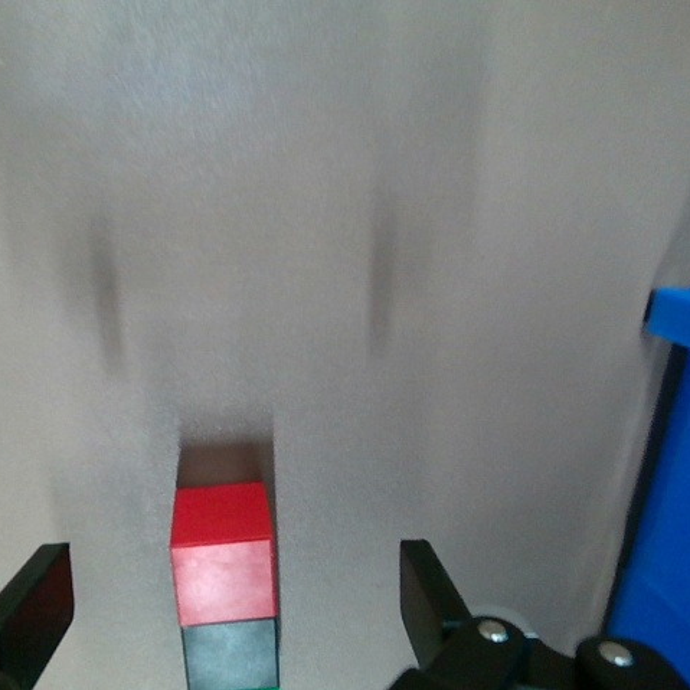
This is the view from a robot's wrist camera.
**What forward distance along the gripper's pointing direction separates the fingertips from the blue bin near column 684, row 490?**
4.2 centimetres

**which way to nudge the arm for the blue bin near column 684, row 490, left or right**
right

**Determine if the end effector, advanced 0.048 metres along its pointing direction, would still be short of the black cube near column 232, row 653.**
no

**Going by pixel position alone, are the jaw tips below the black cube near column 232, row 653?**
no

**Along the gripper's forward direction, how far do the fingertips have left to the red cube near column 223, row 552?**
2.1 centimetres

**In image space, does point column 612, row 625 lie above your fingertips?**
no

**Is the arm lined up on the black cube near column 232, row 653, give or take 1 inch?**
no

